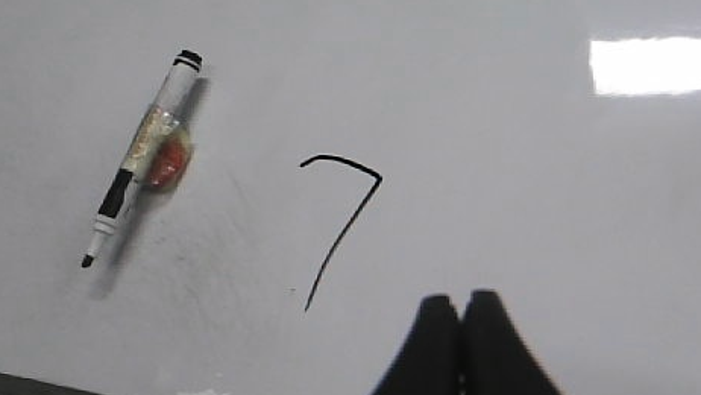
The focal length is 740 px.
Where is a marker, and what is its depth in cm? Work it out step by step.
Pixel: (158, 123)
Endpoints: (83, 266), (197, 55)
Size in pixels = √((197 − 83)² + (266 − 55)²) = 240 px
True size ≈ 13.6 cm
Distance = focal length × true size ÷ size in pixels = 740 × 13.6 ÷ 240 = 41.9 cm
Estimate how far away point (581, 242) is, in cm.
35.4
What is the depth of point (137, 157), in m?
0.430
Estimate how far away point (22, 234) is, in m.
0.465
